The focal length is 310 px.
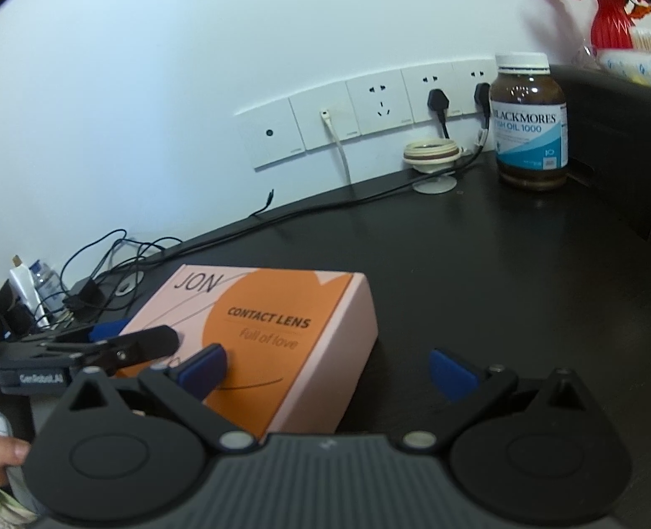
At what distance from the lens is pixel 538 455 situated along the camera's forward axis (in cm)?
4.1

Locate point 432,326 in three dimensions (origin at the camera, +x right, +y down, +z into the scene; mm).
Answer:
(75, 43, 206)

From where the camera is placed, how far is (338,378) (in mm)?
157

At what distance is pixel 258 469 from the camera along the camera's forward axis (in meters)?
0.045

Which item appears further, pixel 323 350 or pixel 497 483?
pixel 323 350

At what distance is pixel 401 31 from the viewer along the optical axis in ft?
1.160

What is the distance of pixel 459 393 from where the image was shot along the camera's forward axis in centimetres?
9.6

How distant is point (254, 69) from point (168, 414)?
0.455 metres

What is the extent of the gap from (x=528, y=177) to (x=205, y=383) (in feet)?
1.203

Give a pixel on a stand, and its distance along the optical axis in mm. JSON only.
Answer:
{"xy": [431, 157], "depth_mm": 391}

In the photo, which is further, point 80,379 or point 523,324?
point 523,324

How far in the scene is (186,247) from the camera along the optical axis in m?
0.449

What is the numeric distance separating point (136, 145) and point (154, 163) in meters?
0.048

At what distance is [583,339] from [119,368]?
0.932ft

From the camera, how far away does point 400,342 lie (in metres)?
0.205

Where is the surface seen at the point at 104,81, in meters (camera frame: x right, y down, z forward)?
(-0.368, -0.310, 0.350)

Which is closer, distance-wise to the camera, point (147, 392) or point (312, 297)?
point (147, 392)

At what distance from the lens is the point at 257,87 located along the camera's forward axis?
39.5cm
